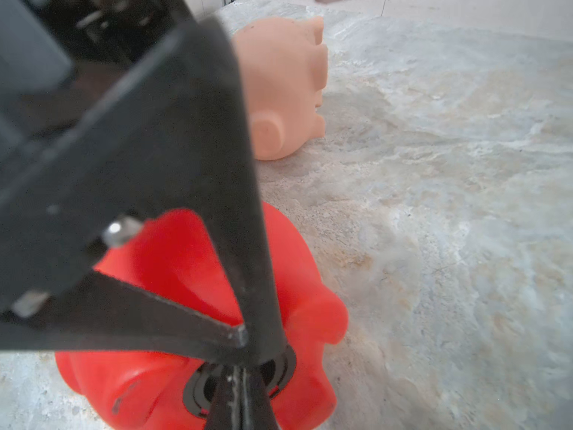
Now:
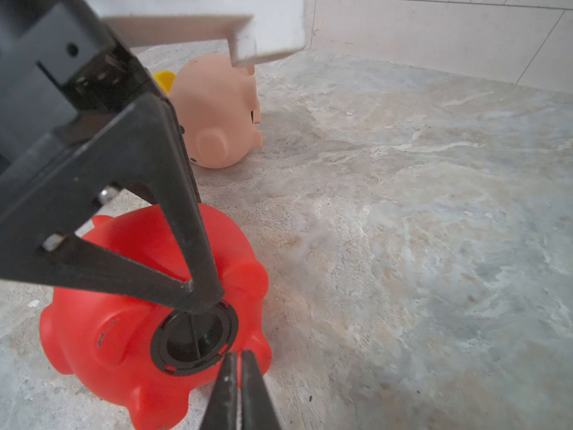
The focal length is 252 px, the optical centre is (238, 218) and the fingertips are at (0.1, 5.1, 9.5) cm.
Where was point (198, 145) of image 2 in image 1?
[250, 131]
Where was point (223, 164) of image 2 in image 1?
[275, 156]
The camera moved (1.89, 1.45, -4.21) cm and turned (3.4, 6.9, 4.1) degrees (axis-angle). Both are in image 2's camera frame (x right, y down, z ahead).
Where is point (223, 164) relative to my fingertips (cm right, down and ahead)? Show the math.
Same point in image 1: (275, 156)
Lens distortion: small
Corrected for the turn = (275, 156) rotated by (-3.4, -6.9, -4.1) degrees = (240, 171)
Shift in x = 240 − 223 = 17 px
Pixels from centre = 240 − 238 = 2 px
Depth = (focal length × move right − pixels from centre × move ahead) / shift = (252 × 1.89 − 2 × (-4.21)) / 17 = (476.28 − (-8.42)) / 17 = 484.7 / 17 = 28.5 cm
Right of the camera ≈ -1.6 cm
Down from the camera ≈ -5.7 cm
From the fingertips = (right, down, depth) − fingertips = (-1.6, -5.7, 28.5) − (0.1, 5.1, 9.5) = (-1.7, -10.8, 19.0) cm
Between the fingers? no
